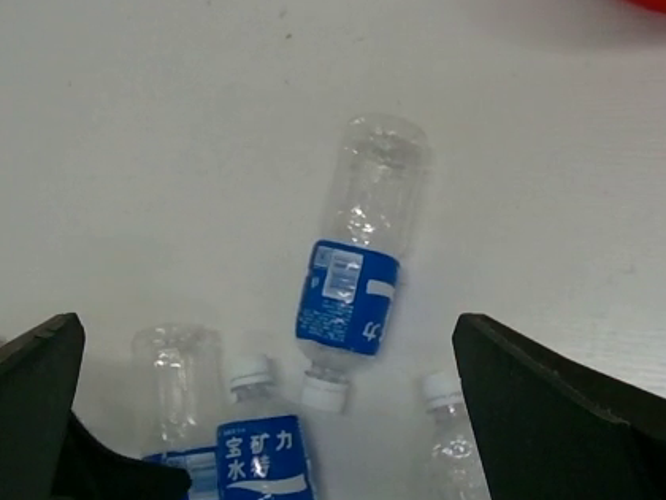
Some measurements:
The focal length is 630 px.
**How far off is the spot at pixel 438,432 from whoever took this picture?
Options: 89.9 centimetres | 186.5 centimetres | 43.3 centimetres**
43.3 centimetres

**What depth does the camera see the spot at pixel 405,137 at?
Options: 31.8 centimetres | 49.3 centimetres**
49.3 centimetres

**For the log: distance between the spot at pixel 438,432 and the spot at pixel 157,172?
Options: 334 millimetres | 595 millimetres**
334 millimetres

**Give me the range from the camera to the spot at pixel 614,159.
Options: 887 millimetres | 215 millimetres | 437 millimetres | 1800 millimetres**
437 millimetres

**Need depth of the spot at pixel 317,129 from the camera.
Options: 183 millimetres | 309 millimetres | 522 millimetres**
522 millimetres

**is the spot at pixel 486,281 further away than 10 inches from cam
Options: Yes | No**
Yes

